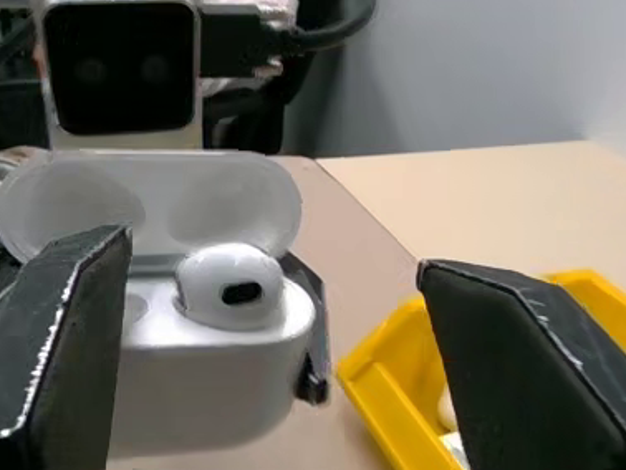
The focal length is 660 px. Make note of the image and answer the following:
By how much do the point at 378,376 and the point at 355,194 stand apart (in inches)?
13.21

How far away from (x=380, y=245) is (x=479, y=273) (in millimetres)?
496

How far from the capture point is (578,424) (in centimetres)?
6.8

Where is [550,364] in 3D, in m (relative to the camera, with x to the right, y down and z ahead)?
(0.024, 0.014, 0.072)

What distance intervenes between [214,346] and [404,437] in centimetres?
23.6

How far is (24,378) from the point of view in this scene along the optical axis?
0.192ft

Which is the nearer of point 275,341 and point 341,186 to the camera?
point 275,341

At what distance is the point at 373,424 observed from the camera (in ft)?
1.156

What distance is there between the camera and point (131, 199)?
0.529 feet

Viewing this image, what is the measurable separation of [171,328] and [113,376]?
0.046 metres

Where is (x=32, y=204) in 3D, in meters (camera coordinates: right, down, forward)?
(-0.071, -0.008, 0.158)

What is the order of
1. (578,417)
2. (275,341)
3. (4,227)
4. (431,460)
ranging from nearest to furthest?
1. (578,417)
2. (275,341)
3. (4,227)
4. (431,460)

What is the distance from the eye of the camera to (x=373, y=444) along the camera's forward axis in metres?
0.369

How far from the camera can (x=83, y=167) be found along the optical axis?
0.528 ft

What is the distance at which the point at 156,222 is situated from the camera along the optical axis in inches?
6.32

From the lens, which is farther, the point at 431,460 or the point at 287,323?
the point at 431,460

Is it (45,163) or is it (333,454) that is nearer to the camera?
(45,163)

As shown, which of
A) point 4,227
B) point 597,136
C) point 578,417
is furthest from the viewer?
point 597,136

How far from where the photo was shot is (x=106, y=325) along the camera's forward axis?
0.080 metres

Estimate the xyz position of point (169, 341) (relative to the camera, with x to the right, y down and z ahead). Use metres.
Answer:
(-0.028, 0.021, 0.126)

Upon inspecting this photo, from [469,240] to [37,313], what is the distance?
1.865ft

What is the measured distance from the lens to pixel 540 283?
0.083m
